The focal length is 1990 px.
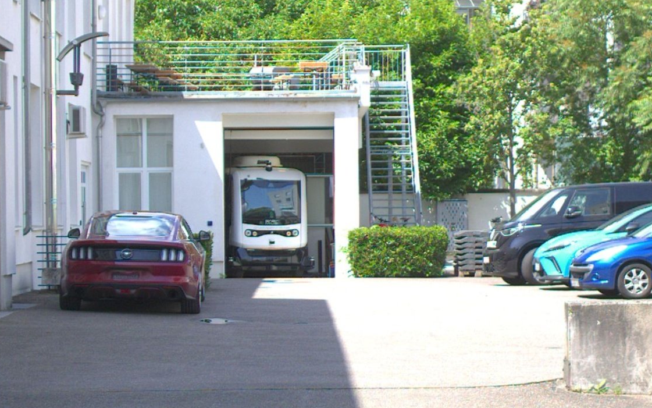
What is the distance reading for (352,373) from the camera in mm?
16760

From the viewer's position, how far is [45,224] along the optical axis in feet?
106

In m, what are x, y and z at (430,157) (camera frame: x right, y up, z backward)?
(2.81, 1.24, -53.60)

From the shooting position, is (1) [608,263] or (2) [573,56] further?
(2) [573,56]

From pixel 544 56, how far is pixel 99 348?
31.2 metres

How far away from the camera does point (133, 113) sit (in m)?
43.4

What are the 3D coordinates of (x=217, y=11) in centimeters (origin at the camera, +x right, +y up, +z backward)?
(-398, 703, -7342)

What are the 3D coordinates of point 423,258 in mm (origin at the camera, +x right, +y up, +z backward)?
(2027, -1113, -41361)

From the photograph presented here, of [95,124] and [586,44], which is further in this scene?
[586,44]

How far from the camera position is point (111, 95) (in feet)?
142

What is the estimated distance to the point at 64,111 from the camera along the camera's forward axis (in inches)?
1365

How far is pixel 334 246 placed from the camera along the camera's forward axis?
157 ft

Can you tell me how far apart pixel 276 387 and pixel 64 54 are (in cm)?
2050

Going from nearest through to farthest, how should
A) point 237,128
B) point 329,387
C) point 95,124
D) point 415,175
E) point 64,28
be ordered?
point 329,387 < point 64,28 < point 95,124 < point 237,128 < point 415,175

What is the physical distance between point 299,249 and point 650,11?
1134 centimetres

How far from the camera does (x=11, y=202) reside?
26.4 m

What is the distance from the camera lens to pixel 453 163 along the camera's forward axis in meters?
53.8

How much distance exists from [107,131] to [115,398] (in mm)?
29076

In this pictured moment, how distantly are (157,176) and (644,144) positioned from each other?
13639 mm

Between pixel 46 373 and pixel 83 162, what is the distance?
70.2 feet

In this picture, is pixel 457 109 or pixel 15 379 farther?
pixel 457 109

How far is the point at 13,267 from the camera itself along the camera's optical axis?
86.7 feet

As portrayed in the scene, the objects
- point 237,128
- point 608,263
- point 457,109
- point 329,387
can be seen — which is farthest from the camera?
point 457,109
